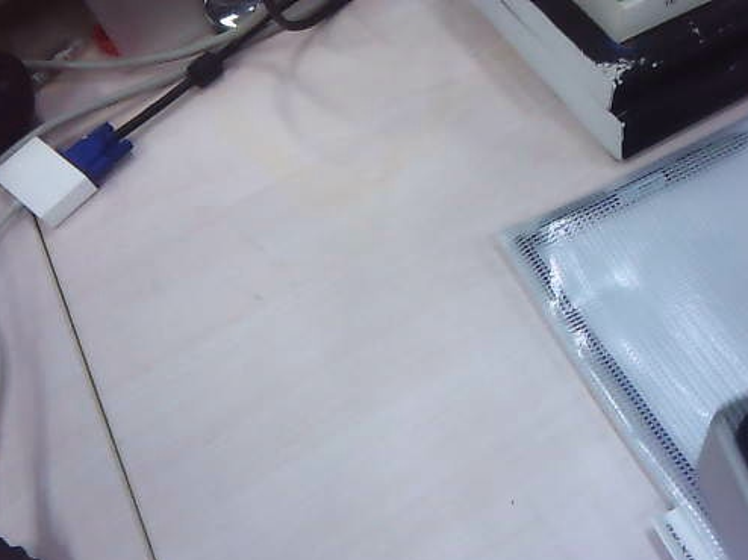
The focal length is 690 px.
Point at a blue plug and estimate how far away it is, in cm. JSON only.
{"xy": [100, 152], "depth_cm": 44.4}
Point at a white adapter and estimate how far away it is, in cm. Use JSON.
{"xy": [47, 180], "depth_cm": 43.5}
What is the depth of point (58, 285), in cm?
41.7
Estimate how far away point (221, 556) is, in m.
0.329
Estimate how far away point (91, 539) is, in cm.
34.1
